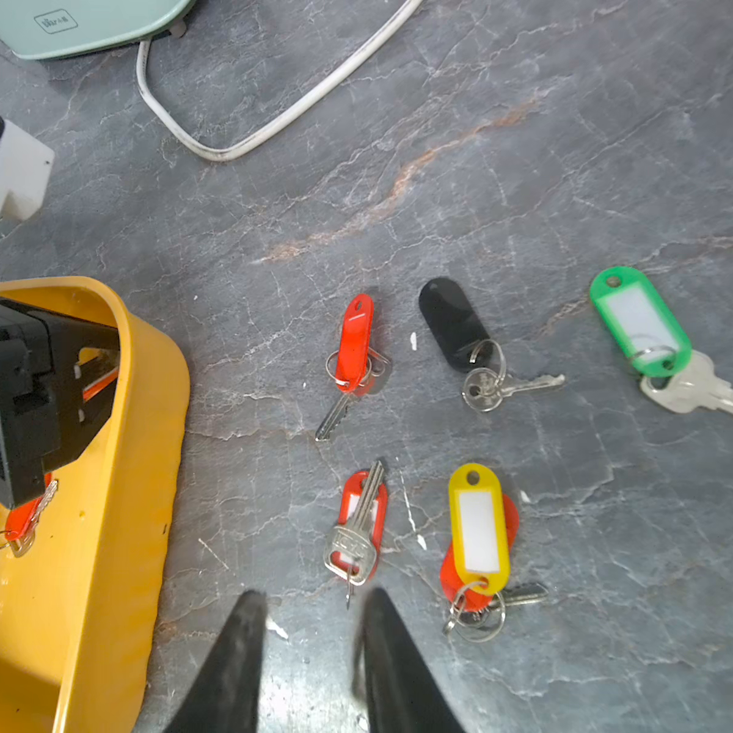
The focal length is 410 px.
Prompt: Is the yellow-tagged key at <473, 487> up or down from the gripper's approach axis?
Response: down

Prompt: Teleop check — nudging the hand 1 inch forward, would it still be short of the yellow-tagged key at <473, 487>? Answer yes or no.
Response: yes

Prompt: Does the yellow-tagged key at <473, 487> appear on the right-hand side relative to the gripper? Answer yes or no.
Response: yes

